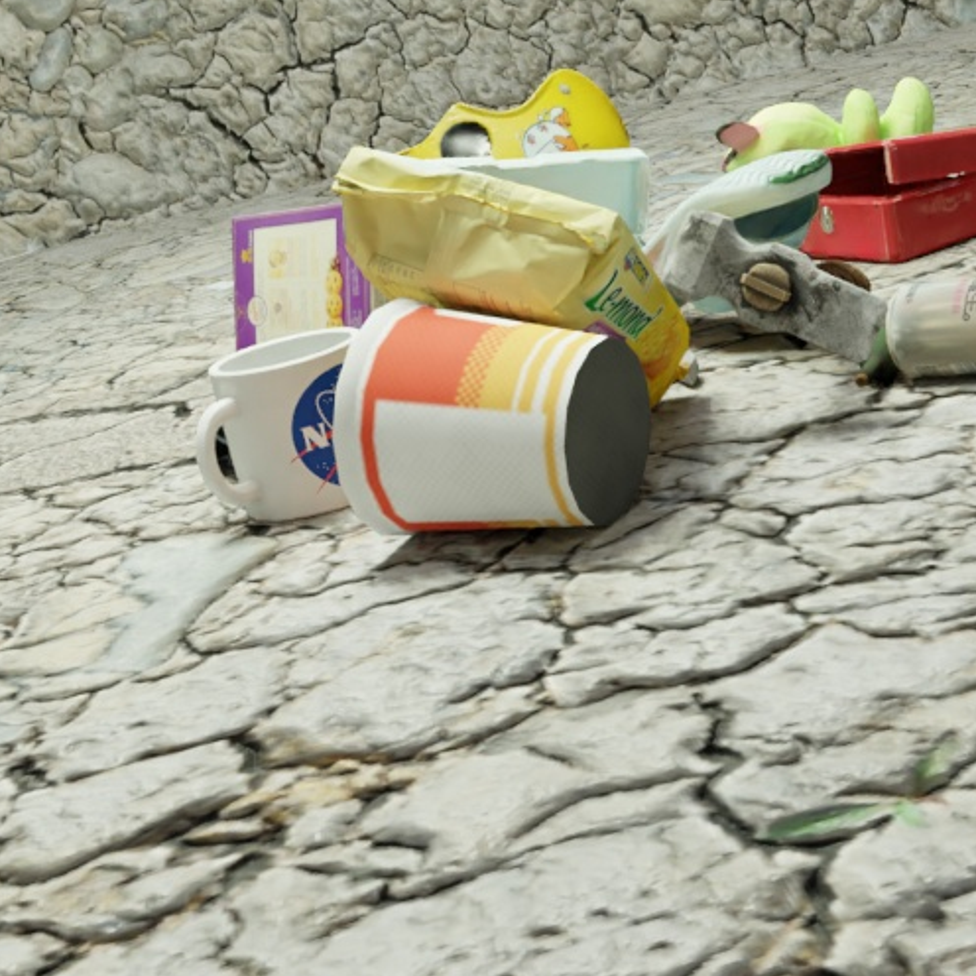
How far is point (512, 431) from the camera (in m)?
0.854
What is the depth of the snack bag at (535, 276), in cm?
102.4
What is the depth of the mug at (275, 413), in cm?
105.4
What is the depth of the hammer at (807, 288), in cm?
110.0
